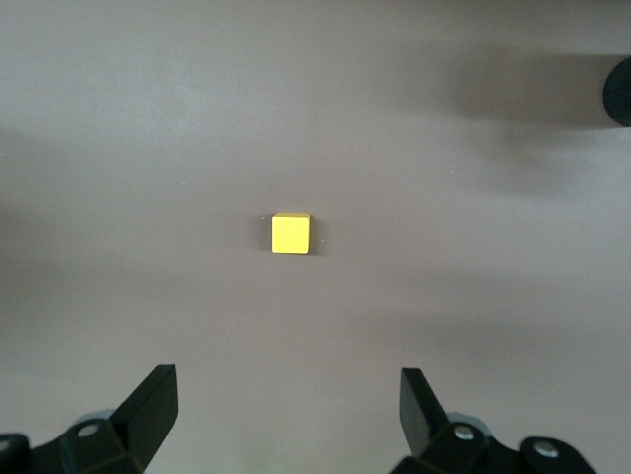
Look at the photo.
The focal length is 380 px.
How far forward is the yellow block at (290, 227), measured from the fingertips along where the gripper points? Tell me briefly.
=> About 36.7 centimeters along the axis.
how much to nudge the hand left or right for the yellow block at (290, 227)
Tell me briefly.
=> Roughly 2.4 centimeters left.
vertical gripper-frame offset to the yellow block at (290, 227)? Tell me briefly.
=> The yellow block at (290, 227) is 3.2 centimeters up.
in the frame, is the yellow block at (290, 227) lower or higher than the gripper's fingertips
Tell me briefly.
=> The yellow block at (290, 227) is higher in the frame.
